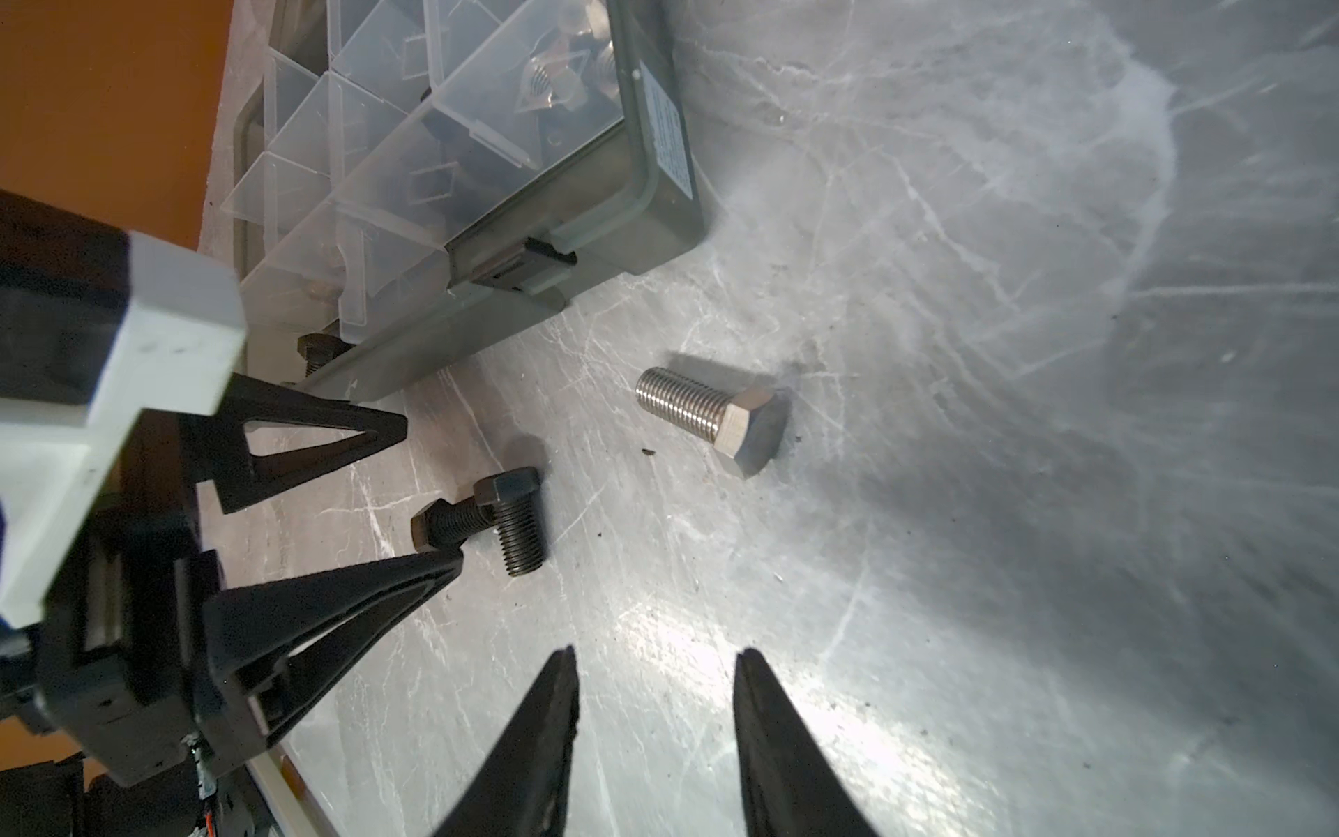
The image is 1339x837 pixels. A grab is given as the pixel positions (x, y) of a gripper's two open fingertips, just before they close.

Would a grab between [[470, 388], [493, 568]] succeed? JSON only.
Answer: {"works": false, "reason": "misses"}

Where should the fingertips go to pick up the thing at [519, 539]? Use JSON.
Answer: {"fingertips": [[510, 427], [540, 625]]}

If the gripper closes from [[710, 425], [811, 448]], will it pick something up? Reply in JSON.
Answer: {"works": true}

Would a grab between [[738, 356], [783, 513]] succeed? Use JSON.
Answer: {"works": true}

